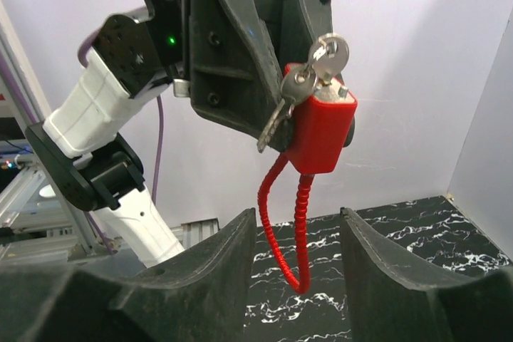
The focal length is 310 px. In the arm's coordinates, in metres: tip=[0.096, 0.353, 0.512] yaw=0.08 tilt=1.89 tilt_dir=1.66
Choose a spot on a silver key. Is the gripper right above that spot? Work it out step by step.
Silver key: at (328, 51)
Going straight down, the gripper lands: below the picture
Offset right in the picture ≈ 0.008 m
Offset up in the picture ≈ -0.010 m, ignoring height (the point only appears above the landing spot because of the viewpoint)
Picture right, in the arm's axes = (cos(yaw), sin(yaw)) = (cos(0.08), sin(0.08)) = (0.997, 0.080)
Picture up, in the arm's axes = (-sin(yaw), cos(yaw)) = (-0.080, 0.997)
Move = offset right × picture right + offset up × picture up = 0.008 × (0.997, 0.080) + (-0.010) × (-0.080, 0.997) = (0.009, -0.009) m
Goal = tip + move = (0.096, 0.353) + (0.009, -0.009) = (0.105, 0.344) m
Distance to move = √(0.009² + (-0.009)²) = 0.013 m
Lined up (within 0.02 m)? 0.013 < 0.02, so yes
